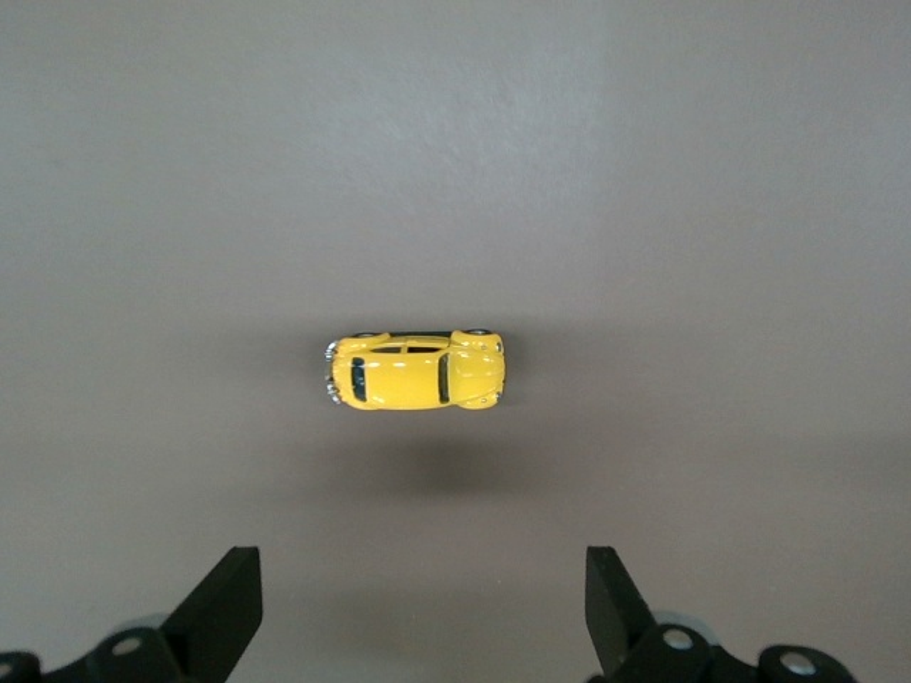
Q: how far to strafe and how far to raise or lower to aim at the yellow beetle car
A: 3.7 centimeters to the left and 3.6 centimeters up.
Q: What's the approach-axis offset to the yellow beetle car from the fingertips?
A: 15.4 centimeters.
